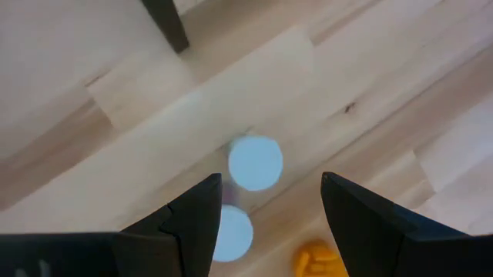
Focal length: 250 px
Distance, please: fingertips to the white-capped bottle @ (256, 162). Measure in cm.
About 1.3 cm.
